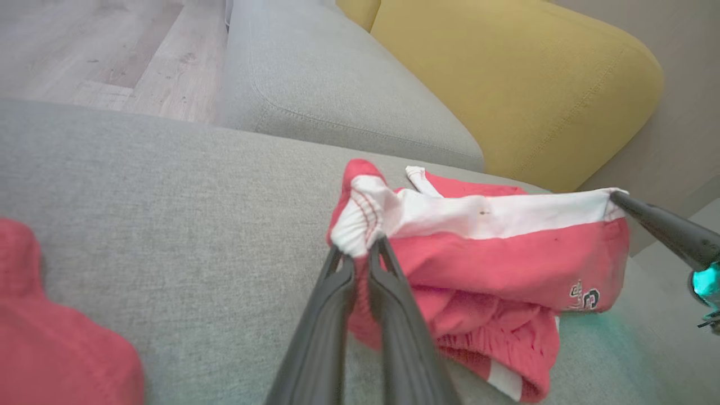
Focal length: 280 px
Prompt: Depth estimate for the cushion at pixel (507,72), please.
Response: Somewhere near 0.677 m.

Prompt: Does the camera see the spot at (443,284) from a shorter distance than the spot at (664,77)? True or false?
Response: True.

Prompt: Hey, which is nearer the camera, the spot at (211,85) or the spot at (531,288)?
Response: The nearer one is the spot at (531,288).

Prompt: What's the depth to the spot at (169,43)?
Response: About 1.139 m.

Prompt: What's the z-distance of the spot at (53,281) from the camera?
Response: Roughly 0.111 m.

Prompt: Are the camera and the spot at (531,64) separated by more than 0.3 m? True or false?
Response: True.

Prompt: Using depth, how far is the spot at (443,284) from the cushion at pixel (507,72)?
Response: Estimated: 0.752 m.

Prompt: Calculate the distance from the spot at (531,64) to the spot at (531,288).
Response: 0.692 m or so.

